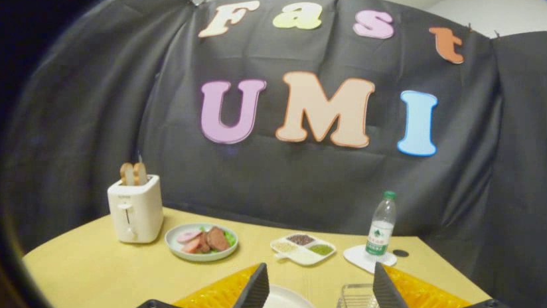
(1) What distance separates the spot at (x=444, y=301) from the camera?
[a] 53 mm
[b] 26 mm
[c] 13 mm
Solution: [a] 53 mm
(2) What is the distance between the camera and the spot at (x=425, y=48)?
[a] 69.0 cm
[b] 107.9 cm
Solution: [a] 69.0 cm
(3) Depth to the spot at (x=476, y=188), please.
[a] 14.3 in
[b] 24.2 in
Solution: [b] 24.2 in
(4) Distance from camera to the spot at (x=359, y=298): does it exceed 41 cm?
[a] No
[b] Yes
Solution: [a] No
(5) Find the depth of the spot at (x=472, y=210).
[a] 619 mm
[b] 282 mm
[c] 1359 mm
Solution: [a] 619 mm
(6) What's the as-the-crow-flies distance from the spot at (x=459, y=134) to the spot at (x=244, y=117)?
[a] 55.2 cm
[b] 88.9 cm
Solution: [b] 88.9 cm
